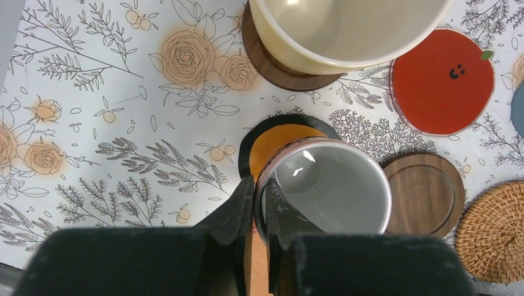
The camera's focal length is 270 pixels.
Q1. Could you say whether the woven coaster at [490, 234] or the reddish-brown coaster at [442, 76] is closer to the end effector tips?
A1. reddish-brown coaster

